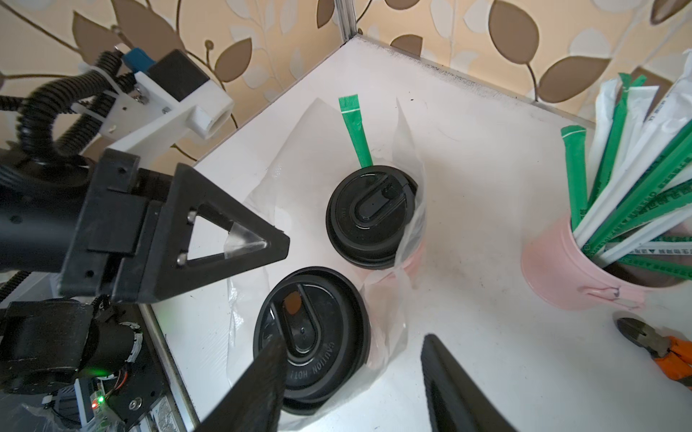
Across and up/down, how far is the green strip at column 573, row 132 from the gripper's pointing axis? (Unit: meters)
The in-plane displacement from the gripper axis to the green strip at column 573, row 132 amounts to 0.161 meters to the right and 0.057 meters up.

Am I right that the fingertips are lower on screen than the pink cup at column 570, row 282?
Yes.

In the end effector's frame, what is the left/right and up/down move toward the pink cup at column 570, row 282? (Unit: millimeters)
The sideways and vertical offset from the gripper's axis to the pink cup at column 570, row 282 is 227 millimeters to the right and 87 millimeters down.

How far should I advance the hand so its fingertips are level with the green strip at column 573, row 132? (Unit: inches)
4.8 inches in the pointing direction.

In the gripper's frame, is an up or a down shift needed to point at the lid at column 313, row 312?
In gripper coordinates, the vertical direction toward the lid at column 313, row 312 is down.

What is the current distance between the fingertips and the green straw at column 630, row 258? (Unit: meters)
The fingertips are 0.312 meters from the green straw at column 630, row 258.

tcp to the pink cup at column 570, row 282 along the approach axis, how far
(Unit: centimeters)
I'd say 13.5 centimeters.

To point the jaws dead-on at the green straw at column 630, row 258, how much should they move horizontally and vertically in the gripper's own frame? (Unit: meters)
In the gripper's frame, pointing the fingers straight at the green straw at column 630, row 258 calls for a shift of 0.275 meters to the right and 0.058 meters down.

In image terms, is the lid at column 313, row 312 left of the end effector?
Yes.

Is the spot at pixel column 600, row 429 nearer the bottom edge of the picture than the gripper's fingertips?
Yes.

